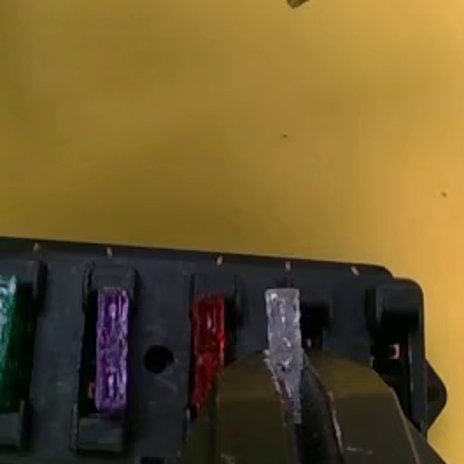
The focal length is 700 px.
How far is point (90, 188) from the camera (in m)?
0.143
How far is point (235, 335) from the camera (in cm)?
11.6
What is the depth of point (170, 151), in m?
0.147
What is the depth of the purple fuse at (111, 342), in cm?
11.1
